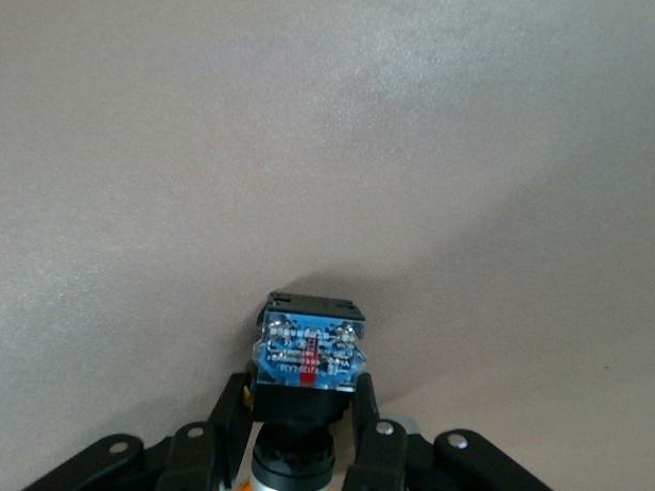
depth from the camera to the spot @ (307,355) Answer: around 13.3 centimeters
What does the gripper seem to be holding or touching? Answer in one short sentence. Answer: It seems to be holding a small black part with a clear cover and a blue and red inside.
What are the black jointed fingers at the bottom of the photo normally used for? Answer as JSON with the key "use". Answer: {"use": "gripping objects"}
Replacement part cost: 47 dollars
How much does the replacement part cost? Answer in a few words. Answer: 47 dollars
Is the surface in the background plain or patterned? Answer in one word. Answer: Plain
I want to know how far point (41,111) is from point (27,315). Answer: around 7.5 centimeters
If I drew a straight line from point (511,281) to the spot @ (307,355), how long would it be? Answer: around 9.0 centimeters
